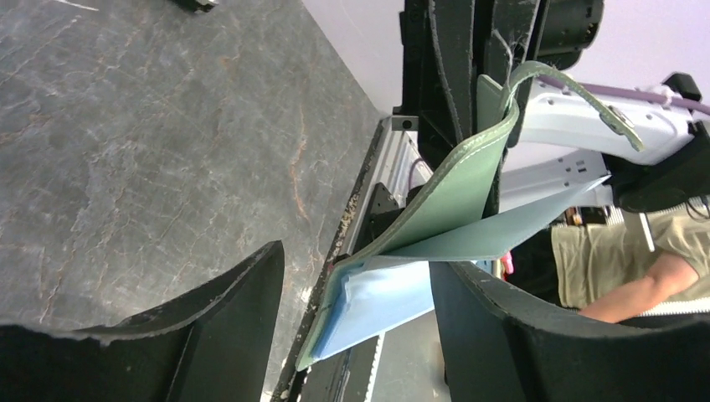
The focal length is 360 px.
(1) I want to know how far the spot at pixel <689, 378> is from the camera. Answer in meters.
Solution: approximately 0.036 m
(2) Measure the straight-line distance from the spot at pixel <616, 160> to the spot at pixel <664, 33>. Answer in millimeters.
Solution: approximately 335 mm
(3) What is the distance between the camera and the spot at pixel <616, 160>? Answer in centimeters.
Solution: approximately 39.6 cm
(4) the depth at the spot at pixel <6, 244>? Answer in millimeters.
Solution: approximately 249 mm
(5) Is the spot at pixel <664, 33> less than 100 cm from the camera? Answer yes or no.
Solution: yes
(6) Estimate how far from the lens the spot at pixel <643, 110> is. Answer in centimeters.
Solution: approximately 31.9 cm
